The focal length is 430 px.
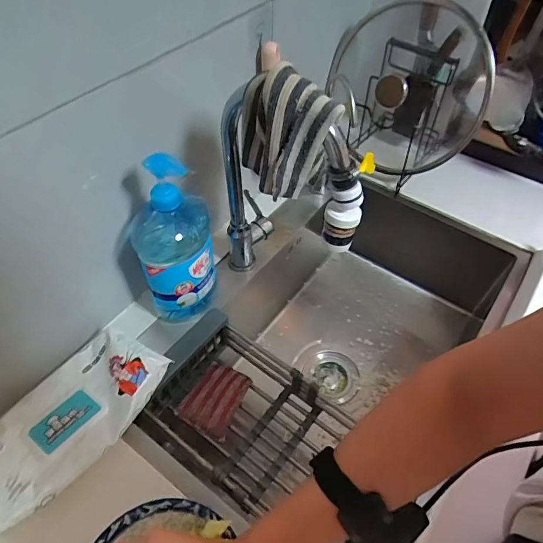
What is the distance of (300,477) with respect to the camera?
62.0cm

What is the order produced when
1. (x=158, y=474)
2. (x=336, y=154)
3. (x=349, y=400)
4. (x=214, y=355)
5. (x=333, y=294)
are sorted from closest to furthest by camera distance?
(x=336, y=154) < (x=158, y=474) < (x=214, y=355) < (x=349, y=400) < (x=333, y=294)

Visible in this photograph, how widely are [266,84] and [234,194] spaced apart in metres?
0.216

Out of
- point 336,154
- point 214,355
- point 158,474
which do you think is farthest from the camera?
point 214,355

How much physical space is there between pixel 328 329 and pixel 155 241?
465mm

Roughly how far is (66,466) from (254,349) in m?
0.308

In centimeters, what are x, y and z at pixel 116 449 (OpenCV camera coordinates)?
(-20.2, 23.2, 56.4)

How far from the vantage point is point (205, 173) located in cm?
78.4

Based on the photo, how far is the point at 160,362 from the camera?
0.607 meters

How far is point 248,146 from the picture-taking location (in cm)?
53.1

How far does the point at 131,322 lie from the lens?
703mm

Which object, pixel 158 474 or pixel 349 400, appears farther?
pixel 349 400

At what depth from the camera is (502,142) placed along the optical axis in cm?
87.7

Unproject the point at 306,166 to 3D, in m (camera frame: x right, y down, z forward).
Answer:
(0.040, -0.119, 0.492)

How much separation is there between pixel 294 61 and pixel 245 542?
1.385 meters

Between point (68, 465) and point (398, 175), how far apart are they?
74.1 centimetres

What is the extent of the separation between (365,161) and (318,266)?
0.545 meters

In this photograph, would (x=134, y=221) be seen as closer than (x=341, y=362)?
Yes

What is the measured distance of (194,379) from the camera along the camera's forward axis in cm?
71.3

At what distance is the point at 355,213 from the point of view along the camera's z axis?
0.524m

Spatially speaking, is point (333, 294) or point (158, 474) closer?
point (158, 474)

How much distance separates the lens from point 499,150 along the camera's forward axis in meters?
0.889

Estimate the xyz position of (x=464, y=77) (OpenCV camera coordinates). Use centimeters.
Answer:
(39.3, -39.5, 88.0)
